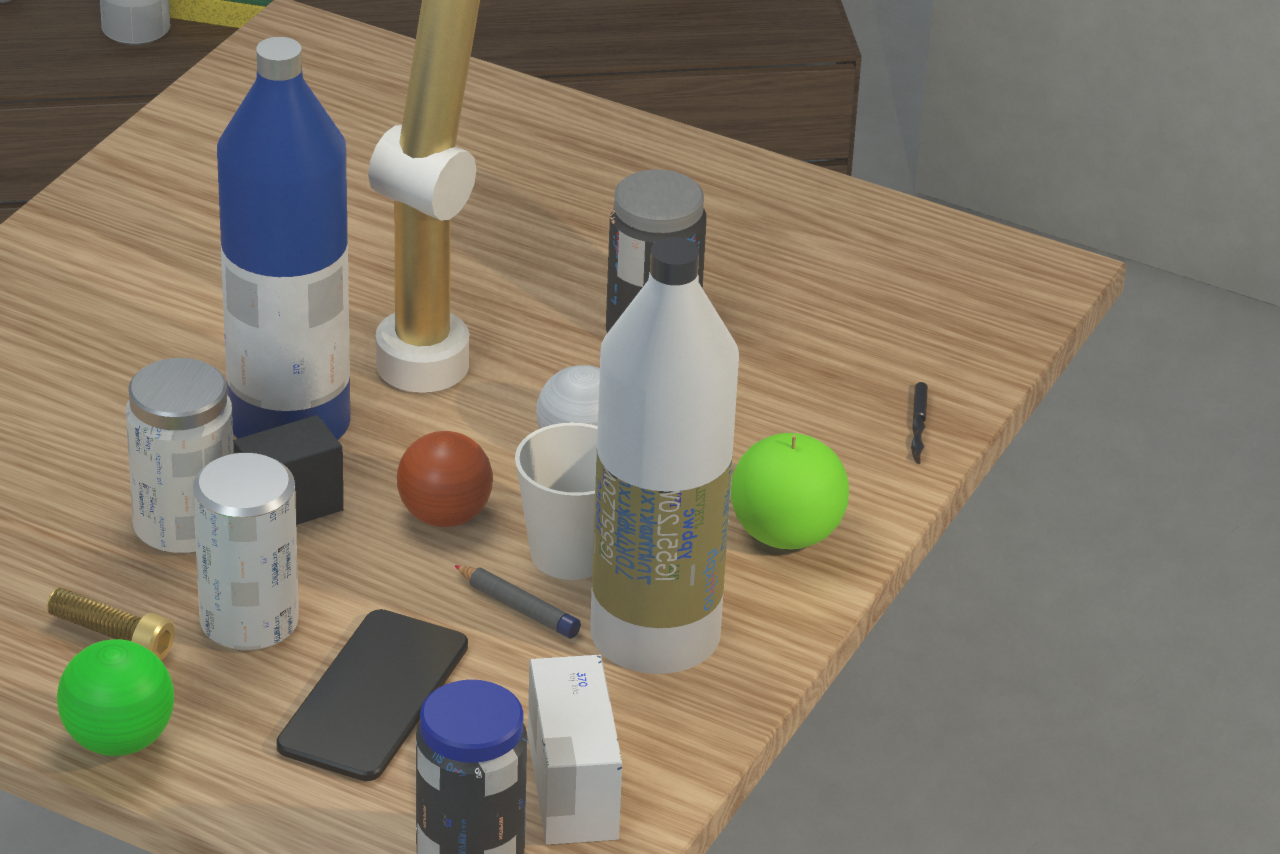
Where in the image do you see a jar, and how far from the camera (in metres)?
(471, 771), 2.162 metres

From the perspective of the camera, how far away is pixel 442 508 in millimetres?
2468

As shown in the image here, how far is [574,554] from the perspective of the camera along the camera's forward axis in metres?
2.447

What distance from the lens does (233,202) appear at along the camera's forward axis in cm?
244.6

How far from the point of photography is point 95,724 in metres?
2.265

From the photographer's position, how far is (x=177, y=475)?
242.2 centimetres

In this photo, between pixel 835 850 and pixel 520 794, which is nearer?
pixel 520 794

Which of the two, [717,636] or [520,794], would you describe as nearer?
[520,794]

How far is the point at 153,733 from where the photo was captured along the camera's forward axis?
2.283m

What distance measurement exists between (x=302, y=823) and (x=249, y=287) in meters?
0.410

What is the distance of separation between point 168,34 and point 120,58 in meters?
0.063

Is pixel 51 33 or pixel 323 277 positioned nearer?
pixel 323 277

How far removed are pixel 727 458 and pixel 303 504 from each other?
1.121ft

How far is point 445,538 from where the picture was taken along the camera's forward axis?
2495 millimetres

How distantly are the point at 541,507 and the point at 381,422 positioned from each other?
21.9 centimetres

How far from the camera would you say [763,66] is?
147.96 inches

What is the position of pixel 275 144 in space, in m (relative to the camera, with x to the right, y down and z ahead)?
(-0.245, -0.190, 2.417)

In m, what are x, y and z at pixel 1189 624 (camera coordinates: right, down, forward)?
(0.578, 0.208, 3.788)
